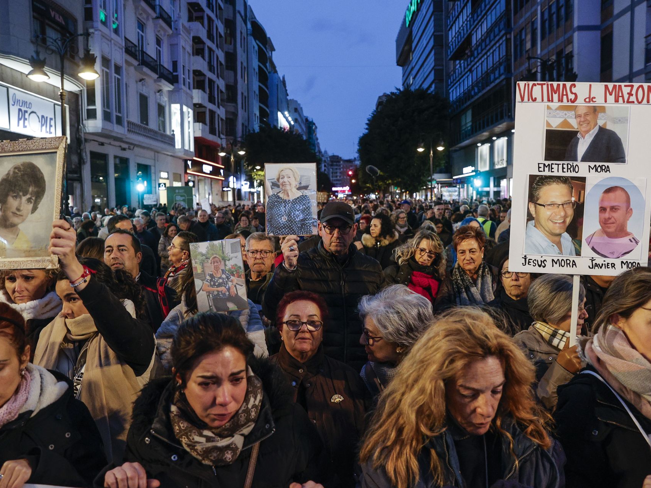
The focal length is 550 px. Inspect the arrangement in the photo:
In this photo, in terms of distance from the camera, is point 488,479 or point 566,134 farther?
point 566,134

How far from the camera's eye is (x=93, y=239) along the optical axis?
513 cm

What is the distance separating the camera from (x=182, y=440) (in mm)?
2294

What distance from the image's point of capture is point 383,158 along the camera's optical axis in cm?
5474

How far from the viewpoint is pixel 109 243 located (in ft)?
16.8

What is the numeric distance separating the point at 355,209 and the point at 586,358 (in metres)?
24.5

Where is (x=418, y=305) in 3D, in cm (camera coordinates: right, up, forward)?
(57, -38, 343)

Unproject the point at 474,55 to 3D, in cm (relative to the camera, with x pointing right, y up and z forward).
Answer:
(1397, 1765, 5218)

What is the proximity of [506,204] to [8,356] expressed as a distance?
18.9m

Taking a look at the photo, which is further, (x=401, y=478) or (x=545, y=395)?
(x=545, y=395)

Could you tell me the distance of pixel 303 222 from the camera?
6215 mm

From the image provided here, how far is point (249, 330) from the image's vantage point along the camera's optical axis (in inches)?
165

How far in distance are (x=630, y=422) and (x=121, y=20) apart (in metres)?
30.9

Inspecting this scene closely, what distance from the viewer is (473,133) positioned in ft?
166

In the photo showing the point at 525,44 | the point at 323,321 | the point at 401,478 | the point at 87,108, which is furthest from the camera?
the point at 525,44

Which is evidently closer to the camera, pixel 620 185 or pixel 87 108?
pixel 620 185

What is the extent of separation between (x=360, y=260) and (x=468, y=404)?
8.89 feet

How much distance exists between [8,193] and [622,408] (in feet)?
10.4

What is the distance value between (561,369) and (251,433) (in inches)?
68.9

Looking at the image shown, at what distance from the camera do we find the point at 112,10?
1074 inches

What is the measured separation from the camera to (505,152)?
41483mm

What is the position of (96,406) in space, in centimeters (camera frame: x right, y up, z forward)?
(-129, -92, 308)

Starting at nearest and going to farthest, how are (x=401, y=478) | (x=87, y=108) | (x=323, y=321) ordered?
1. (x=401, y=478)
2. (x=323, y=321)
3. (x=87, y=108)
